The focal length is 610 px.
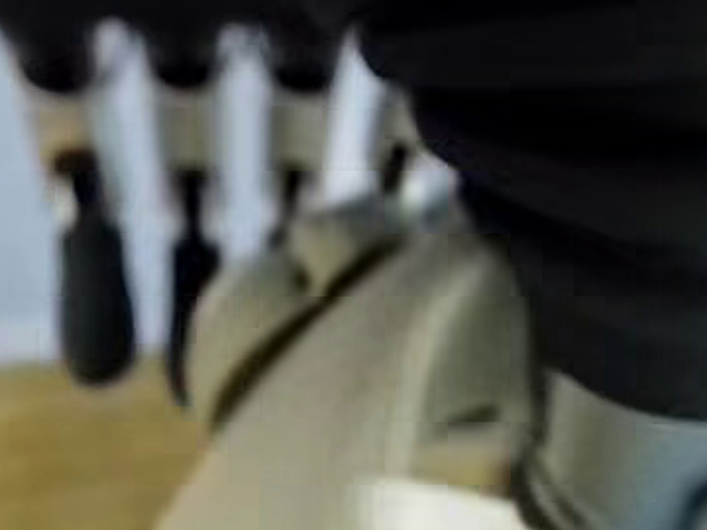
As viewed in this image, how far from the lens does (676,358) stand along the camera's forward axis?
0.257ft

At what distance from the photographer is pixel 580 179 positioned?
2.48 inches

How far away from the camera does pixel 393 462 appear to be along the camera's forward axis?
0.236 feet

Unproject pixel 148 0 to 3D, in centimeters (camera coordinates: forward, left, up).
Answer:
(8.7, 2.9, 3.8)

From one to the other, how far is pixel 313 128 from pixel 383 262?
41 millimetres

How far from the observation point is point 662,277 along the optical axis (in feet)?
0.22

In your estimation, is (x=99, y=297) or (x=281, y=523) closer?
(x=281, y=523)

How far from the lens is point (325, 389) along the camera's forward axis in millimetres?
83

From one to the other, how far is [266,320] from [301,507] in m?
0.04

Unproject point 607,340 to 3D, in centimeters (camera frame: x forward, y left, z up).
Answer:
(8.2, -3.1, -1.0)

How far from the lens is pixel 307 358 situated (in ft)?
0.30

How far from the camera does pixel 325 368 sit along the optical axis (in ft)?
0.28

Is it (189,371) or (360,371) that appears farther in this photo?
(189,371)

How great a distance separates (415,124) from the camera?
0.08m

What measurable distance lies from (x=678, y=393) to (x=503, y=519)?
0.07 m

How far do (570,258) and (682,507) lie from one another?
5.4cm

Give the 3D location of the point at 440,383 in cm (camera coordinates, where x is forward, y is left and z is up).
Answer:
(9.0, -1.2, -1.7)

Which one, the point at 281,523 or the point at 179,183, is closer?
the point at 281,523

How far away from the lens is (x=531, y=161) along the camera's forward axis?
0.07 metres

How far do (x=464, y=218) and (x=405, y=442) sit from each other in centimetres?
3.4

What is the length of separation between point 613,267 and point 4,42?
0.09 metres
